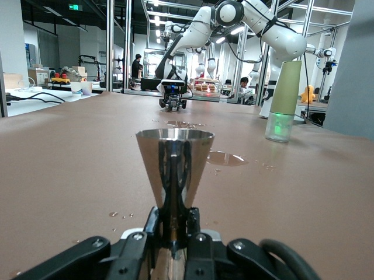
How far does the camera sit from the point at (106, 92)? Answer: Around 1.611 m.
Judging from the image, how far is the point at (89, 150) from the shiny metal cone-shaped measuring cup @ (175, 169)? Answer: Around 0.374 m.
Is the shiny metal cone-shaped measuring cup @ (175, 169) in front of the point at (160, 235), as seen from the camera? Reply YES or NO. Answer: YES.
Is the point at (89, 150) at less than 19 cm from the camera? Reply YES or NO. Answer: NO.
